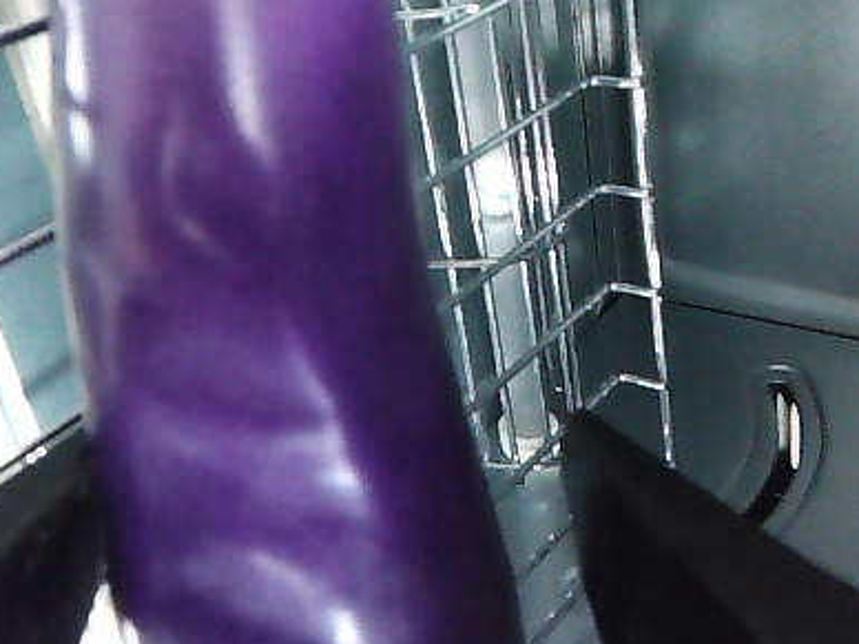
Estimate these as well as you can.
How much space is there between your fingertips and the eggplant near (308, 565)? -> Distance is 2.9 centimetres.
